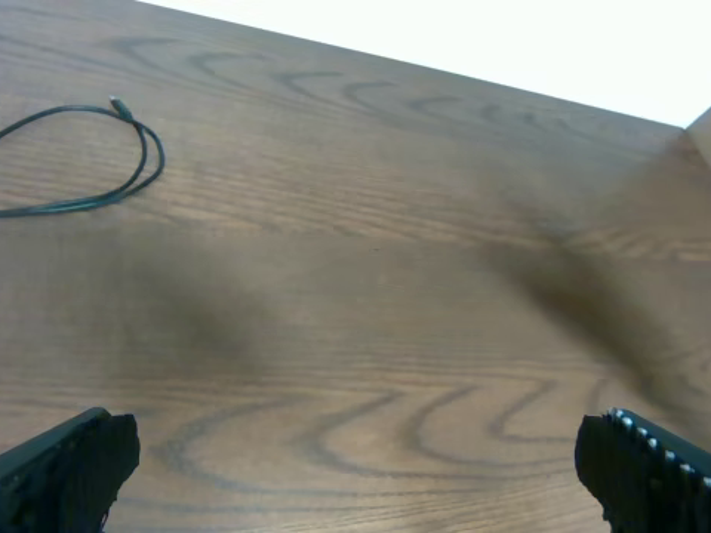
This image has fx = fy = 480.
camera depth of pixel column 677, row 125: 1.01 m.
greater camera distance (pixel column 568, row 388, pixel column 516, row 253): Pixel column 516, row 253.
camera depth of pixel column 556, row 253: 0.65 m.
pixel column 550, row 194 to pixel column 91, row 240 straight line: 0.61 m.
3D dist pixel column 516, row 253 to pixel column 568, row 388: 0.18 m.
